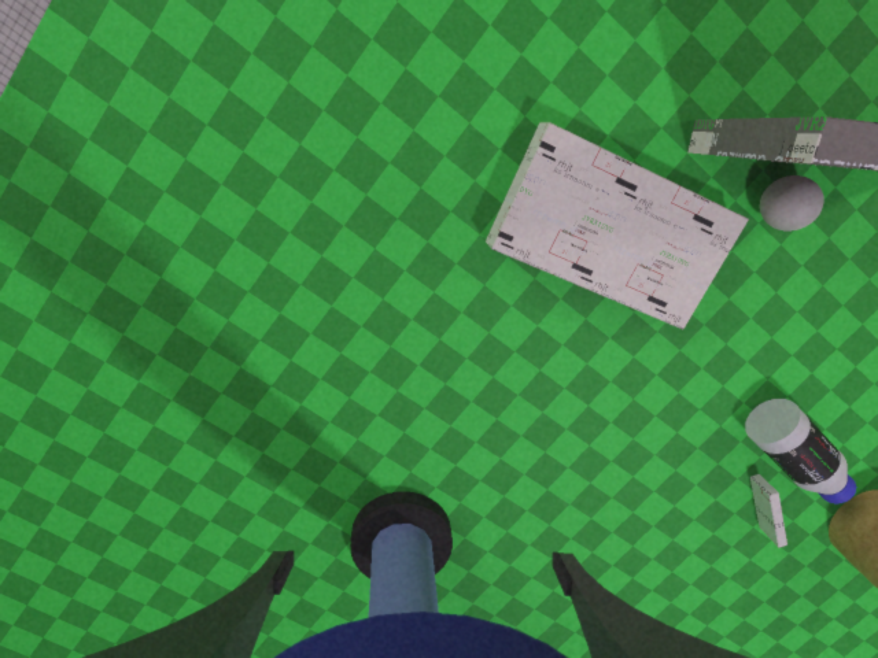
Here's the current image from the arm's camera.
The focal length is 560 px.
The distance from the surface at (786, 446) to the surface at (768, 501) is 7 cm.
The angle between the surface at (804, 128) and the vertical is 0 degrees.
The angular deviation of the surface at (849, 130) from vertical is 90 degrees.
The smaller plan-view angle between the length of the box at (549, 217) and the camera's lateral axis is 23 degrees.
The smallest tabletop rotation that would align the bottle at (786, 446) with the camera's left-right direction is 43 degrees.
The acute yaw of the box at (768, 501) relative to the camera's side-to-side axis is 70 degrees.
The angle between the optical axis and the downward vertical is 20 degrees.
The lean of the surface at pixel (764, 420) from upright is 0 degrees.
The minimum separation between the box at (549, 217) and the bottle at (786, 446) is 13 cm.
